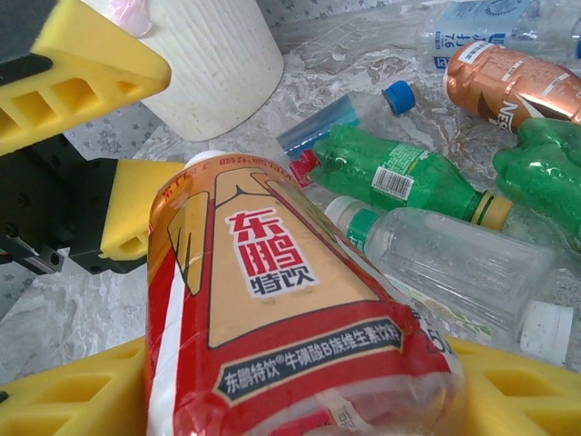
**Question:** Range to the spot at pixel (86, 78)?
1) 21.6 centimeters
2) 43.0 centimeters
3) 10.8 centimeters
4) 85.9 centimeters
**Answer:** 3

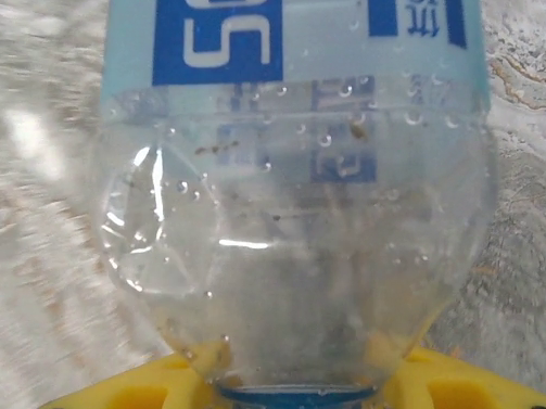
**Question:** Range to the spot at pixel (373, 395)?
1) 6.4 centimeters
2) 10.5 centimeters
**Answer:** 1

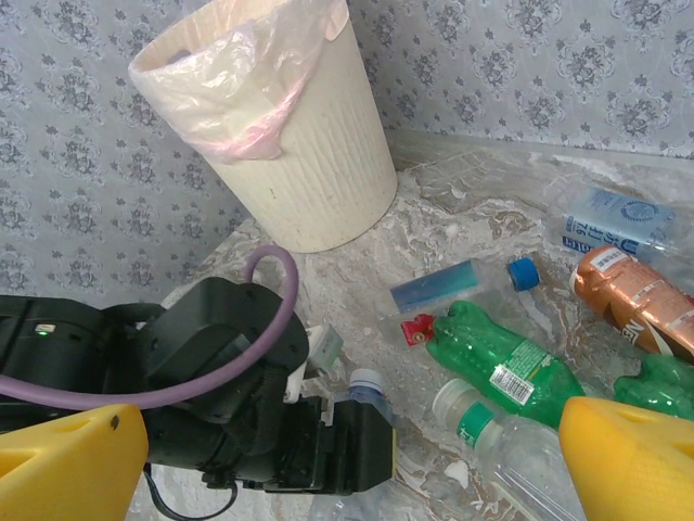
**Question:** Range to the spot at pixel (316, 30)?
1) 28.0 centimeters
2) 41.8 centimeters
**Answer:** 2

